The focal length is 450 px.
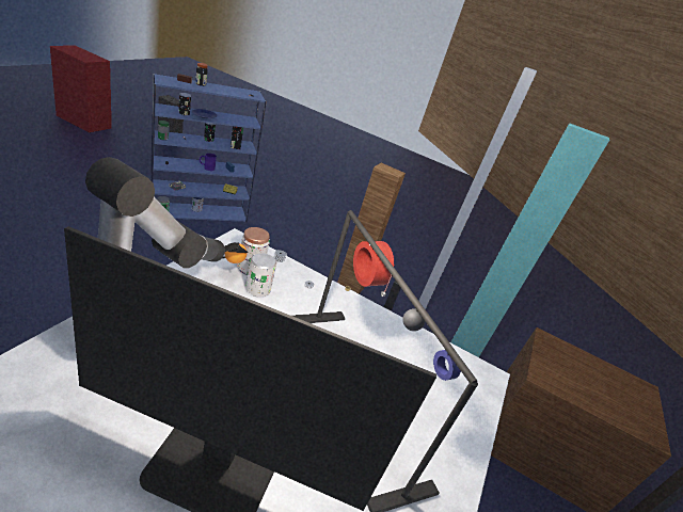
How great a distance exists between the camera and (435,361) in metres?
0.805

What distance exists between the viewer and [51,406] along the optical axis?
0.881 metres

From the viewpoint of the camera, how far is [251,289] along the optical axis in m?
1.287

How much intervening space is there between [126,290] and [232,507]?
0.436 meters

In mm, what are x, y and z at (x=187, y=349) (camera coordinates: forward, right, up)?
(708, -243, -147)

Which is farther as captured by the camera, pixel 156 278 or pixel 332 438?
pixel 332 438

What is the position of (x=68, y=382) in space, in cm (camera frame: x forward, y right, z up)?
(93.2, -56.6, -26.3)

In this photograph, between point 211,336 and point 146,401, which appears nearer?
point 211,336

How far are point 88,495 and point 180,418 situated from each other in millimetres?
193

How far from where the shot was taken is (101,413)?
896 millimetres

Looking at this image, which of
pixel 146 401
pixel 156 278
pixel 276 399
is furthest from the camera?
pixel 146 401

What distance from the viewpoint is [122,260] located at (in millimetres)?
653

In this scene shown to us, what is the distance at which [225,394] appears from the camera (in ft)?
2.410

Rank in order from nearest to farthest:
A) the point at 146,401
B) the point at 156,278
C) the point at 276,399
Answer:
the point at 156,278, the point at 276,399, the point at 146,401

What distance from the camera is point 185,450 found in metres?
0.866

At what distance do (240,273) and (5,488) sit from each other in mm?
748

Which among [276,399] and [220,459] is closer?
[276,399]

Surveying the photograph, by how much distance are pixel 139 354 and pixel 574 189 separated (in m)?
1.947

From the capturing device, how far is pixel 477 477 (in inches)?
39.13

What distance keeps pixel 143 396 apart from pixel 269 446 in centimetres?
24.4

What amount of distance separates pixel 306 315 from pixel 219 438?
0.512m

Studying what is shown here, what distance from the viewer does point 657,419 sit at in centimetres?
188.7

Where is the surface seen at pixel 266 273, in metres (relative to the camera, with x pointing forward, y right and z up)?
(1.253, -0.210, -0.049)
